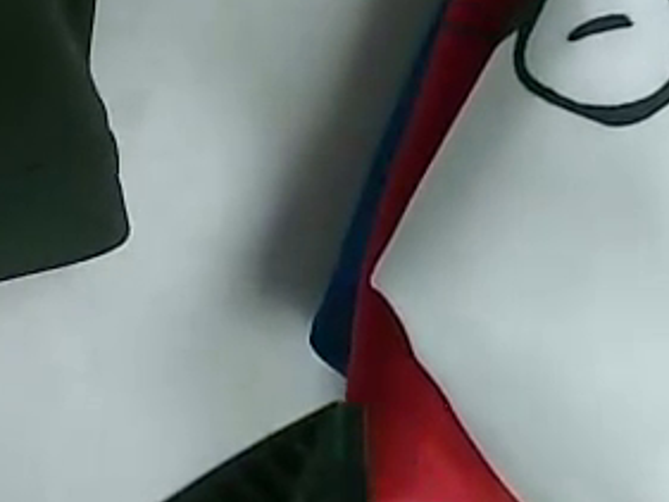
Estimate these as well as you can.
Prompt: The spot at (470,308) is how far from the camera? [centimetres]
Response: That's 15.7 cm.

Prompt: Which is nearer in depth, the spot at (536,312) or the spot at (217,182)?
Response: Looks like the spot at (536,312).

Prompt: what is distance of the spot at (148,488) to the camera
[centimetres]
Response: Approximately 22.9 cm.

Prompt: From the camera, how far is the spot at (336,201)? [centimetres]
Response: Its depth is about 22.3 cm.

